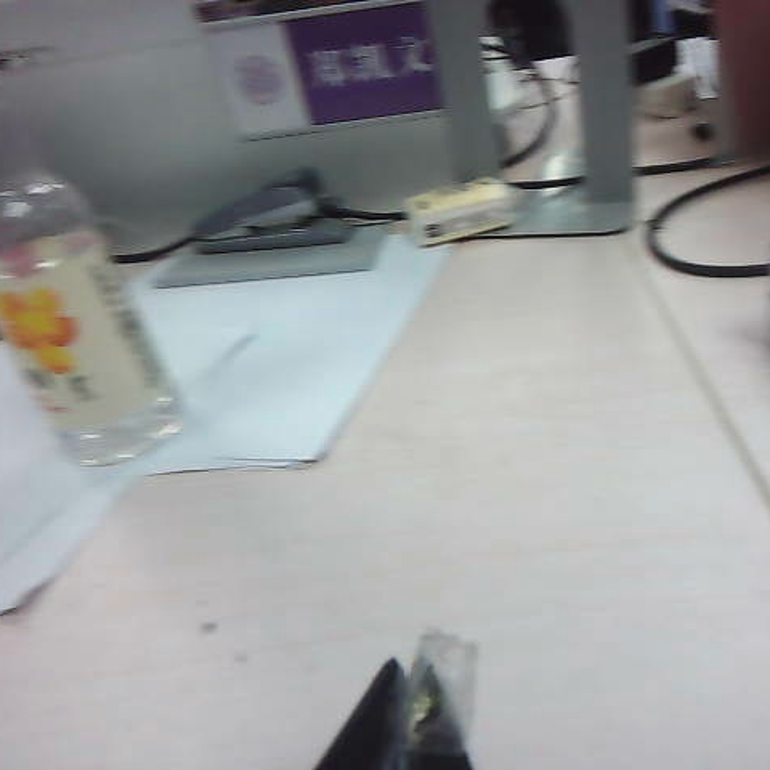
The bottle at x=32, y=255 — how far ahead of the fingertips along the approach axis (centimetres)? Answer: 24.5 centimetres
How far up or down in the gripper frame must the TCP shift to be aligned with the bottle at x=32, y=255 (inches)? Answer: down 1.7 inches
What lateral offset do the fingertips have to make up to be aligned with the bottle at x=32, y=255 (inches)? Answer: left 7.7 inches
